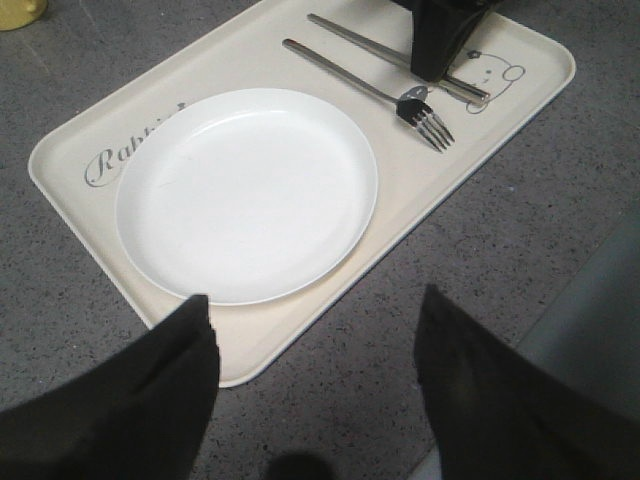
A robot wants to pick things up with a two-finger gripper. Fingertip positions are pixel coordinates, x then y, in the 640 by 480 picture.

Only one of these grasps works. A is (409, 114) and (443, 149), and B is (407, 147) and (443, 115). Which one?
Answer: B

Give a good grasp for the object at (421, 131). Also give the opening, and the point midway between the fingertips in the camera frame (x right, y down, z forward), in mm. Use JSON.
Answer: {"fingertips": [[398, 142], [438, 111]], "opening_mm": 44, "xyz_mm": [75, -70, 375]}

